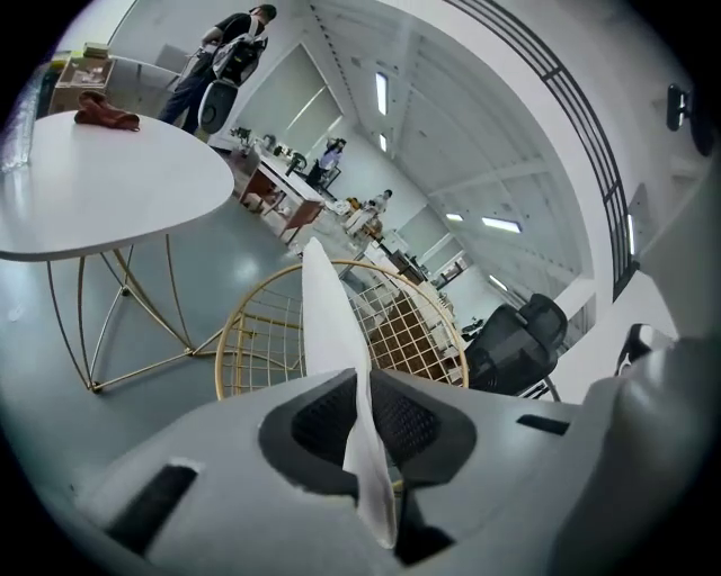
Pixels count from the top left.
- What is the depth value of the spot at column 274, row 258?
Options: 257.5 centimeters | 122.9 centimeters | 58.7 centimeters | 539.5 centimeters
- 122.9 centimeters
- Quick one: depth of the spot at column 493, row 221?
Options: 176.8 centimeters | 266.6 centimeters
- 266.6 centimeters
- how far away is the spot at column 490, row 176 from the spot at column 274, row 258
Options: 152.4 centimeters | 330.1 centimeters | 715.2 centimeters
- 330.1 centimeters
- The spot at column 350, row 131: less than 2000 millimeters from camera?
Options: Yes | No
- No
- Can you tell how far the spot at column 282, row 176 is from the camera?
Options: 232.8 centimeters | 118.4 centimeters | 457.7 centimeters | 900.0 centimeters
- 118.4 centimeters
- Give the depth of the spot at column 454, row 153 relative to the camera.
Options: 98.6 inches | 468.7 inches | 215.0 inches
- 98.6 inches
